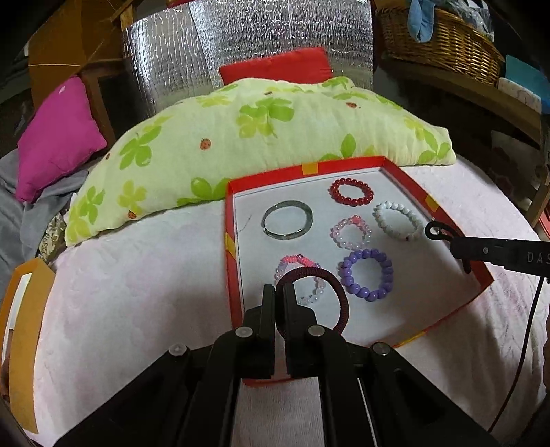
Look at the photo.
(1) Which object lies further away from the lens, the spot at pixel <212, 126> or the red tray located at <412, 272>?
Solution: the spot at pixel <212, 126>
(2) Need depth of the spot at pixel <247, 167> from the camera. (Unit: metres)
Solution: about 0.299 m
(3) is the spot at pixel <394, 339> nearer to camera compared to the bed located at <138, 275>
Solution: yes
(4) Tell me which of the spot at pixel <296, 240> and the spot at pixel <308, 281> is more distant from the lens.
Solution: the spot at pixel <296, 240>
